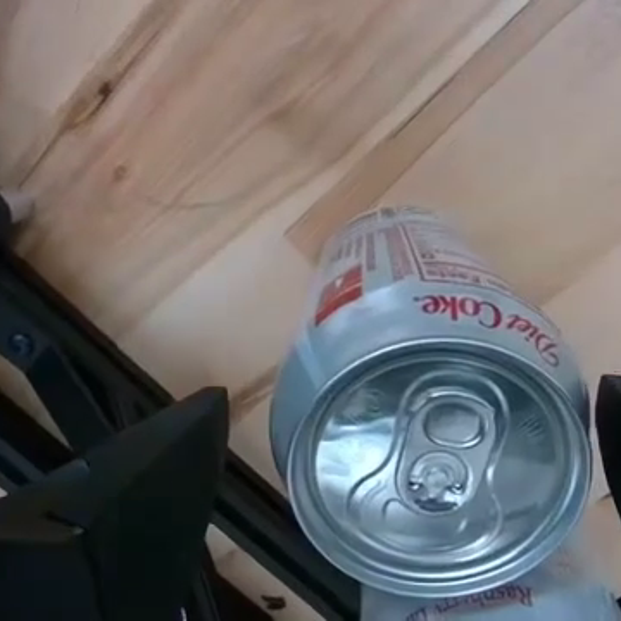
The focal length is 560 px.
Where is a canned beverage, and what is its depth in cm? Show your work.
Position in the image: (428, 416)
Edges: (307, 319), (556, 547)
Size in pixels = sqrt((556 - 307)^2 + (547 - 319)^2) = 338 px
Actual size ≈ 6.5 cm
Distance from the camera = focal length * actual size / size in pixels = 560 * 6.5 / 338 = 10.8 cm
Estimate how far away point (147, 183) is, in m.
0.202
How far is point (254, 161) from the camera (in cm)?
19.9
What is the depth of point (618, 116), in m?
0.194
